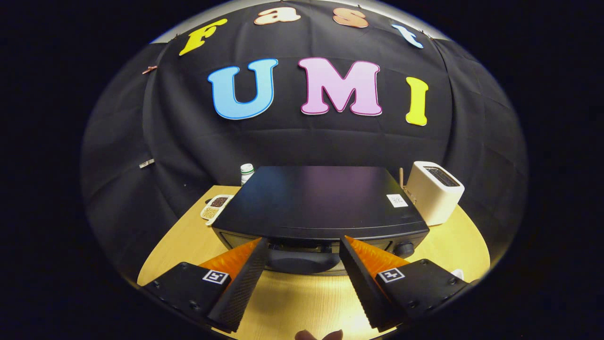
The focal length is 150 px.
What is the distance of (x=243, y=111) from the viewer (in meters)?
0.605

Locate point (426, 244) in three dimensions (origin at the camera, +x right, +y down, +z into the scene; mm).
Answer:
(328, 214, 285)

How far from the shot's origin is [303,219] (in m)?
0.208

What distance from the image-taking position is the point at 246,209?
23.0 centimetres

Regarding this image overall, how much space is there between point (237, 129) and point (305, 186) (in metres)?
0.561

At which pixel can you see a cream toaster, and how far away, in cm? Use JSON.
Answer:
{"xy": [434, 191], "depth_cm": 33.3}

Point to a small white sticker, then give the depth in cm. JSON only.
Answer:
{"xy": [397, 200], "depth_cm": 22.7}

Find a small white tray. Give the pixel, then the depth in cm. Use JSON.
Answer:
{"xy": [214, 204], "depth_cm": 52.3}

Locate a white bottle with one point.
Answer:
[246,173]

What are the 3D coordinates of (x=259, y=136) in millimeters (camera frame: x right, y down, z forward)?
(-215, -212, 671)

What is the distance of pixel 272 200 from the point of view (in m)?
0.251

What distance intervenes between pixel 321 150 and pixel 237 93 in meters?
0.506

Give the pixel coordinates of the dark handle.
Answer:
(302, 260)

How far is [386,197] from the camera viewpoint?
238mm

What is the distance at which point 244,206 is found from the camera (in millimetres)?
236

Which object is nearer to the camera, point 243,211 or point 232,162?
point 243,211

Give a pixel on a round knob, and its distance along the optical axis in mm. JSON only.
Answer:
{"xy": [405, 249], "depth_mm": 166}

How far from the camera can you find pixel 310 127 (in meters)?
0.651

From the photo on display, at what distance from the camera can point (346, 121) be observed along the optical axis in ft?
2.071

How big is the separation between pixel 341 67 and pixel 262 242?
2.419ft

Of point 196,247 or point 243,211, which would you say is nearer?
point 243,211

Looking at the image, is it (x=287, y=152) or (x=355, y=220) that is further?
(x=287, y=152)

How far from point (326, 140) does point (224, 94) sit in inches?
21.74
